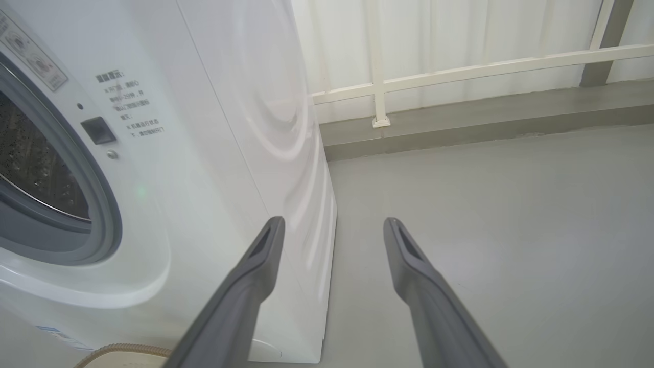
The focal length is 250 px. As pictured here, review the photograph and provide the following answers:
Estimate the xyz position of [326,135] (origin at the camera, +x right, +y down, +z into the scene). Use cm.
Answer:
(-1.2, -31.4, 114.9)

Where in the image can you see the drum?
(36, 168)

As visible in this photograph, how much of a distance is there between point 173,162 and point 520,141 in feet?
3.539

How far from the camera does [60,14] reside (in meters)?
0.138

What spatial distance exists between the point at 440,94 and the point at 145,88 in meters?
1.175

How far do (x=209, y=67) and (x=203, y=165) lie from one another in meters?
0.082

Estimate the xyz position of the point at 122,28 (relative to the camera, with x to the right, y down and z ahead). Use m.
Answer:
(-0.121, -0.103, 0.141)

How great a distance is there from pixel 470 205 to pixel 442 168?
0.719ft

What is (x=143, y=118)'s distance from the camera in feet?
0.567

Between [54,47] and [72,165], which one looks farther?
[72,165]

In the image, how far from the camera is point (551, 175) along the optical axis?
2.334 ft

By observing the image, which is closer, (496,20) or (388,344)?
(388,344)

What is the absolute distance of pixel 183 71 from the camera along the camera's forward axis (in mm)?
174

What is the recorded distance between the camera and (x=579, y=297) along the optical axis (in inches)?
17.06

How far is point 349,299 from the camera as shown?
0.543m

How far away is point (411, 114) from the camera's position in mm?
1125

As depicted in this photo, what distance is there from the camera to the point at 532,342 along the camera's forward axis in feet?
1.304

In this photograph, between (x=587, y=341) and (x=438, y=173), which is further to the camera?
(x=438, y=173)
